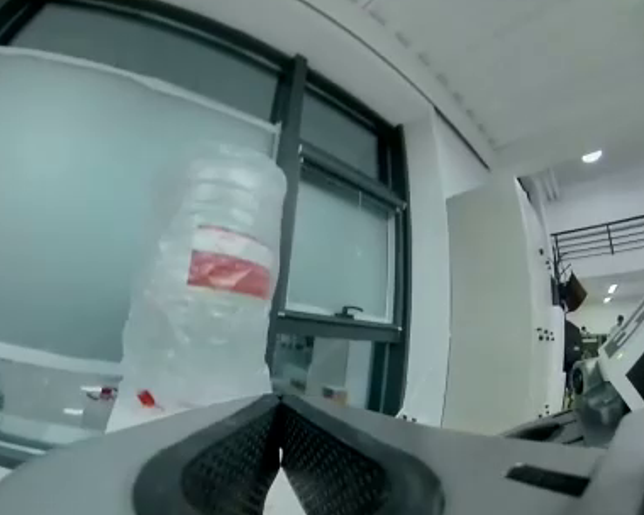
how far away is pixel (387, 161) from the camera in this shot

The camera is 184.5cm from pixel (387, 161).

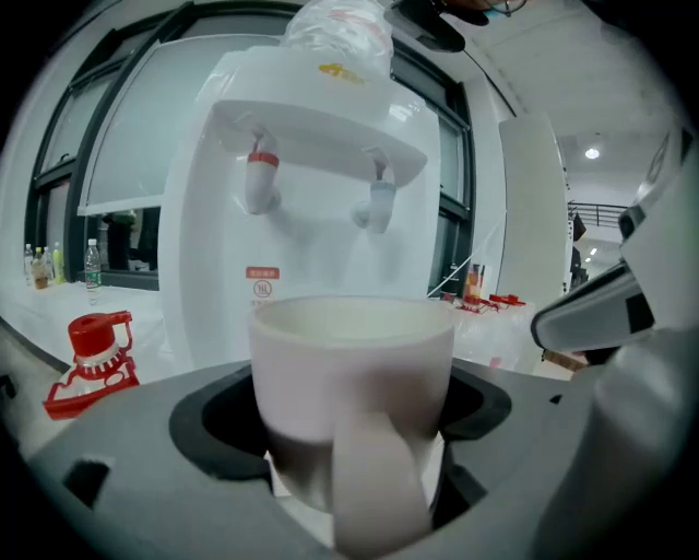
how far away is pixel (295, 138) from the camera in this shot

The camera is 12.4cm from pixel (295, 138).

